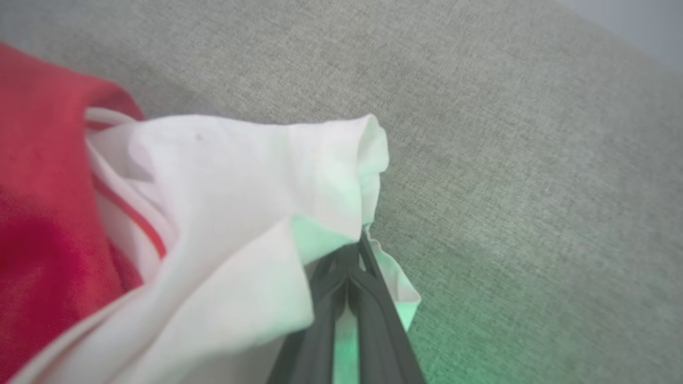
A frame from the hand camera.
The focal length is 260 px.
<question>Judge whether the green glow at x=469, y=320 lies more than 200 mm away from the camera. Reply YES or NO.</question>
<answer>NO.</answer>
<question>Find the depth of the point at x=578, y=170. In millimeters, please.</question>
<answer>118 mm.</answer>
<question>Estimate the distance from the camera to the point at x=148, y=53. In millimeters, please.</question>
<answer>127 mm.</answer>
